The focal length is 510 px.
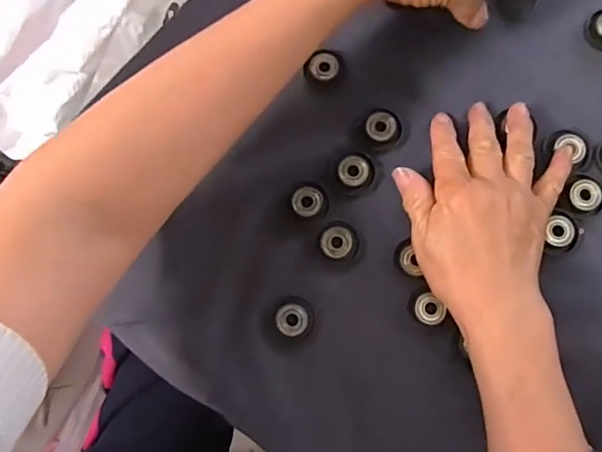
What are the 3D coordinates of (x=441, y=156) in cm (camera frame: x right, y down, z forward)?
(9.5, -4.7, 34.4)

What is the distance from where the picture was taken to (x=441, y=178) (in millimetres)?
335

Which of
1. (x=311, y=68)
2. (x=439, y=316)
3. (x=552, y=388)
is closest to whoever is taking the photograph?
(x=552, y=388)

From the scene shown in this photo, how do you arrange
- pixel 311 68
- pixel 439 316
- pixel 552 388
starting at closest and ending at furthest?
1. pixel 552 388
2. pixel 439 316
3. pixel 311 68

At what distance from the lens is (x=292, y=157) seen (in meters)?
0.364

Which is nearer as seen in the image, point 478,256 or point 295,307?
point 478,256

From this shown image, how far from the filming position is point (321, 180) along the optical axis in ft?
1.186

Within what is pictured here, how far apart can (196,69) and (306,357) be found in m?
0.200

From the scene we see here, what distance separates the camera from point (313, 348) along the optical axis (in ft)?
1.147

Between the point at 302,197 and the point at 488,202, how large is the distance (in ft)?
0.404

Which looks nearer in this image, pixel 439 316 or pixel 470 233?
pixel 470 233

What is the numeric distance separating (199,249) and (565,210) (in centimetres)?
26.0

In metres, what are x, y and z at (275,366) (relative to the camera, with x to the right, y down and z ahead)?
(-0.017, 0.096, 0.346)

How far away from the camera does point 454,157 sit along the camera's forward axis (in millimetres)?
340

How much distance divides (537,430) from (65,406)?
0.580m

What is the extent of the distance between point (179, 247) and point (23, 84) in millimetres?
154

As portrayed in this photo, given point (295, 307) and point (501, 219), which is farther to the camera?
point (295, 307)

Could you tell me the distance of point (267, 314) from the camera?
349 millimetres

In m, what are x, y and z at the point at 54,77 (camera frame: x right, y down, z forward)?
(-0.164, -0.098, 0.336)

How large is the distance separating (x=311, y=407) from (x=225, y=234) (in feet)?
0.434

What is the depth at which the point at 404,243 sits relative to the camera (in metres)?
0.354

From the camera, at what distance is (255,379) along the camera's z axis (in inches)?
13.60

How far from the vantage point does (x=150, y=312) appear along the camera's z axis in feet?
1.155
